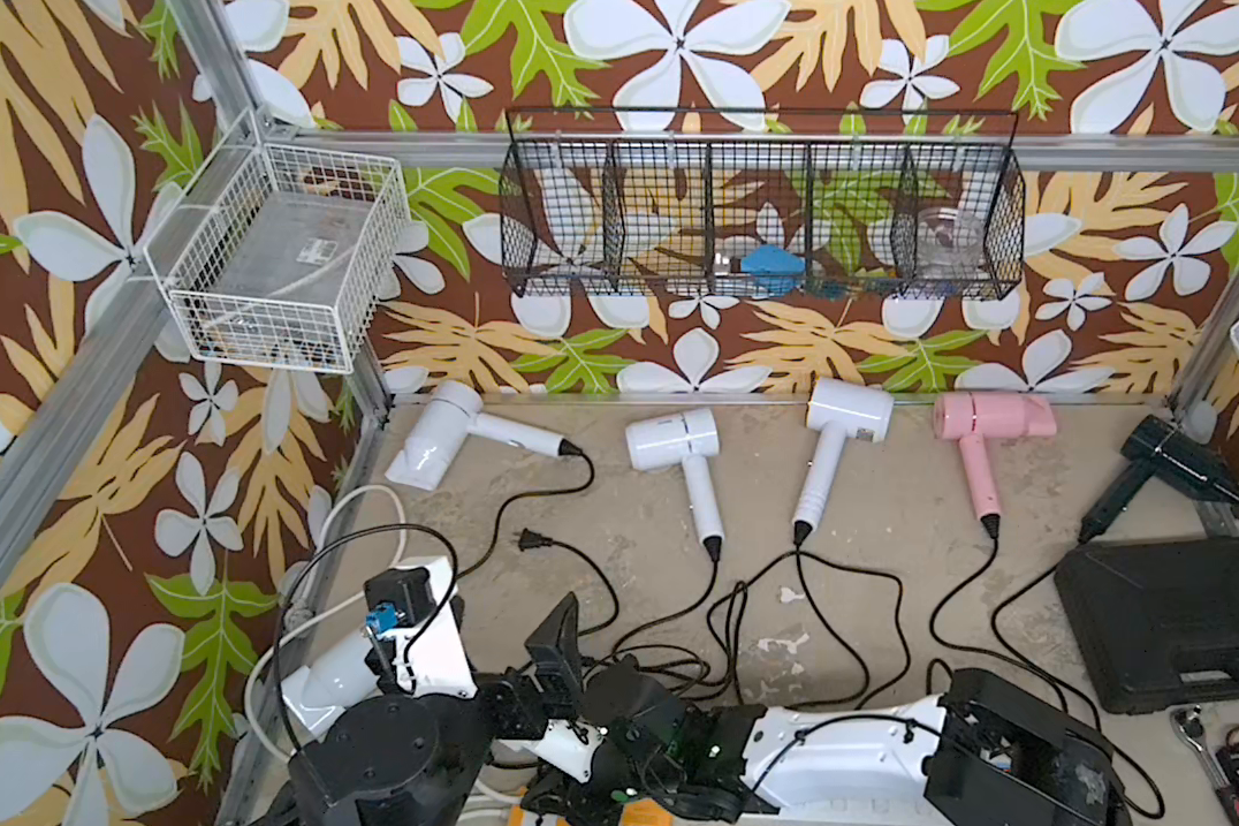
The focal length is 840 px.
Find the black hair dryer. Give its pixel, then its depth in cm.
(1164, 449), 110.9 cm
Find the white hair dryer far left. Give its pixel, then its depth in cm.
(450, 414), 114.6 cm
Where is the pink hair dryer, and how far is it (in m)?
(968, 418), 1.135 m
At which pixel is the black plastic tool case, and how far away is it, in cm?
(1157, 626), 93.5 cm
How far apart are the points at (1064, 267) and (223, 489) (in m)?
1.044
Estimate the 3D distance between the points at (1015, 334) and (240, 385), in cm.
98.2
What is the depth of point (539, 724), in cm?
56.1
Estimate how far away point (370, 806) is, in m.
0.428
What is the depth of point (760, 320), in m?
1.166
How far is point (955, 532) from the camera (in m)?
1.082
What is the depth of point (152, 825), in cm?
78.7
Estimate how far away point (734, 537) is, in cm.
107.1
